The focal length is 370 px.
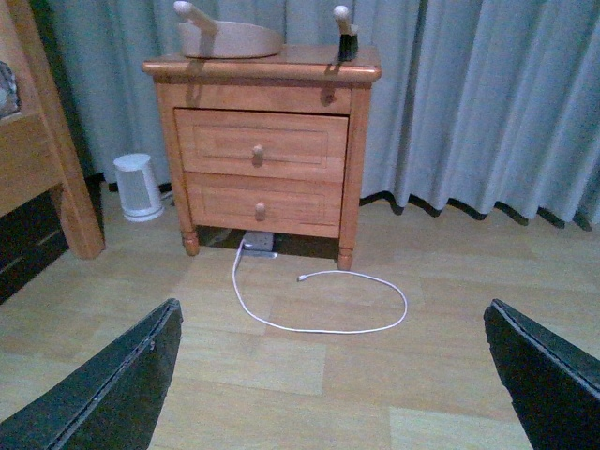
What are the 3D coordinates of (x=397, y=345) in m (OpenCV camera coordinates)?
(0.208, 0.248, 0.795)

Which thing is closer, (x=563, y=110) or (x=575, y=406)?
(x=575, y=406)

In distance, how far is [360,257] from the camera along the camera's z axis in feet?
3.47

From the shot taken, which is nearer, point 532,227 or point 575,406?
point 575,406

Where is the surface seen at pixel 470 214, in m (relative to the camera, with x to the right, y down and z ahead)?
(0.572, -0.052, 1.253)

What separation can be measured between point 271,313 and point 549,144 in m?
0.84

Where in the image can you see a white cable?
(319, 331)

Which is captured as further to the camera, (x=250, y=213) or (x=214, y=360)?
(x=250, y=213)

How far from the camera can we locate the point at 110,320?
856mm

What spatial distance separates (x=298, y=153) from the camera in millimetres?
822

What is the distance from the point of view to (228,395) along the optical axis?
69.1cm

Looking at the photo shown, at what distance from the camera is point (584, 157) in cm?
95.2

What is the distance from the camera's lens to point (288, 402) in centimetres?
67.7

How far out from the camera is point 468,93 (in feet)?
3.09

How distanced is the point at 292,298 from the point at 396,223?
0.48 m

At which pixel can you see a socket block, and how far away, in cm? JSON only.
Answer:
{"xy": [260, 244], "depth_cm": 105.0}

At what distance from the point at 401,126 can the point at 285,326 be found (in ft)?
2.08

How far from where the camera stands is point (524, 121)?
99.7cm

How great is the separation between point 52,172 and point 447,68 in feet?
3.30
